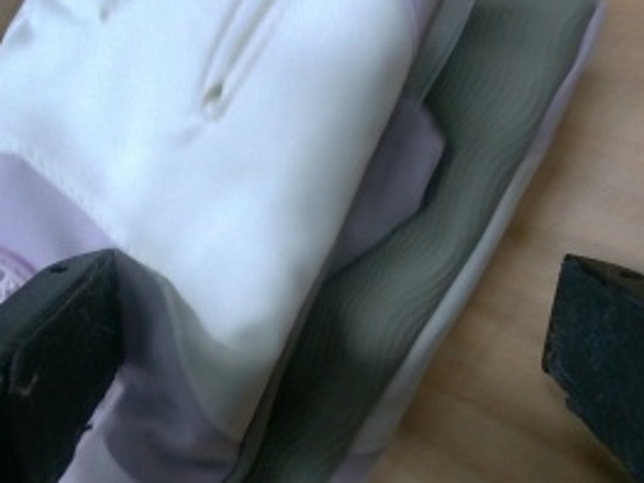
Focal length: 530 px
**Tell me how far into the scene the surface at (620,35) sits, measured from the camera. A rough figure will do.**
Estimated at 0.13 m.

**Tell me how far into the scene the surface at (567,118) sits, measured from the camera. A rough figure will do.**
Estimated at 0.12 m.

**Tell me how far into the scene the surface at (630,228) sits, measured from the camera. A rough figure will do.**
Estimated at 0.11 m.

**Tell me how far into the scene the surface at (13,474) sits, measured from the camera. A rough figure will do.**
Estimated at 0.06 m.

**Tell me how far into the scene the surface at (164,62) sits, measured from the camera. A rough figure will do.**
Estimated at 0.10 m.

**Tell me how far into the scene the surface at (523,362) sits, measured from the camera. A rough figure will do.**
Estimated at 0.11 m.

